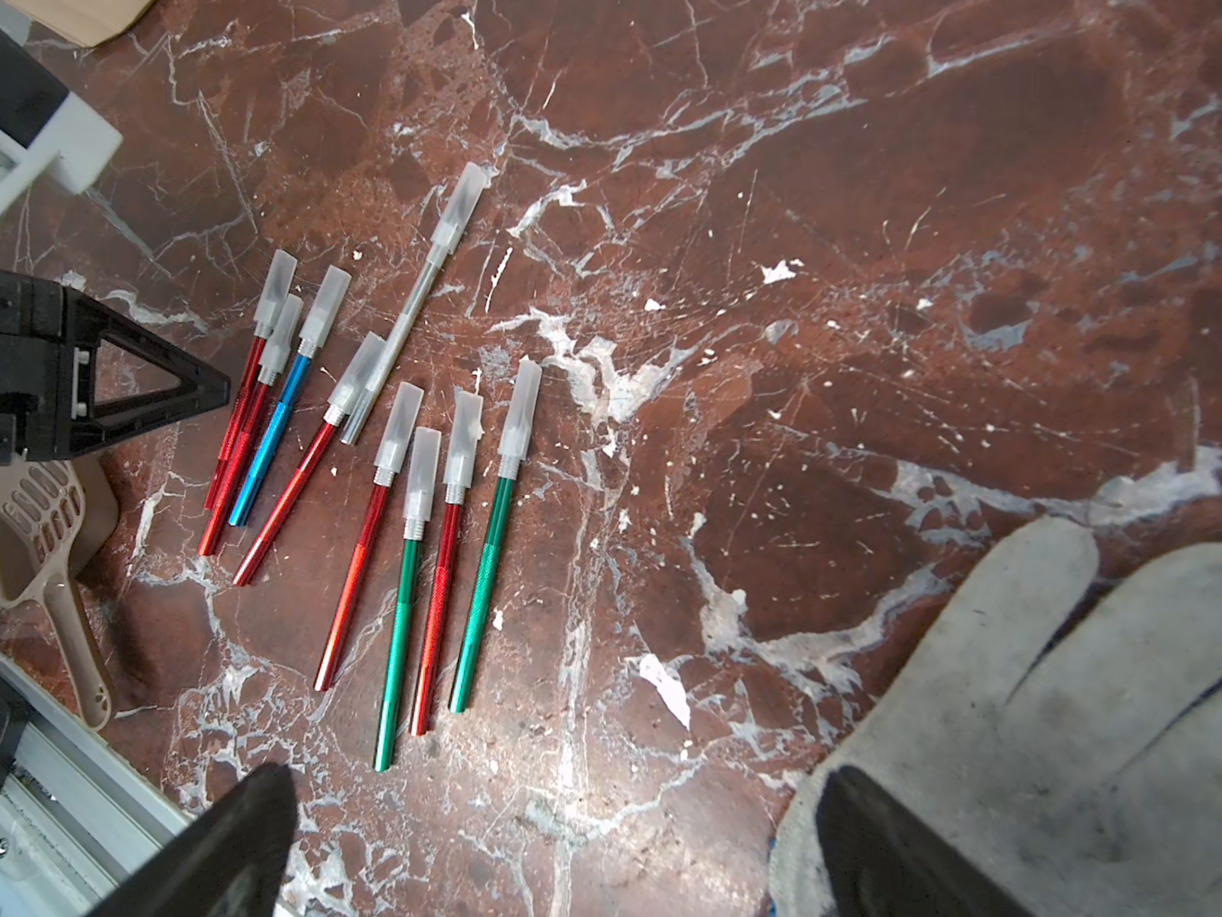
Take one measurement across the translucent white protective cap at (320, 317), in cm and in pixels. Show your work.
Actual size ≈ 4.7 cm
Edges: (304, 355), (342, 270)
Size in pixels = sqrt((342 - 304)^2 + (355 - 270)^2) = 93 px
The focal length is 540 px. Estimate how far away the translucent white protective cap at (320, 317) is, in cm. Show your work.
Depth = focal length * actual size / size in pixels = 540 * 4.7 / 93 = 27.3 cm
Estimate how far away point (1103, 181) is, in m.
0.18
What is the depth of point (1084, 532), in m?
0.16
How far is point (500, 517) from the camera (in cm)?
23.2
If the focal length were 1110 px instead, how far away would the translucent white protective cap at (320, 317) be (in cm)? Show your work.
Depth = focal length * actual size / size in pixels = 1110 * 4.7 / 93 = 56.1 cm
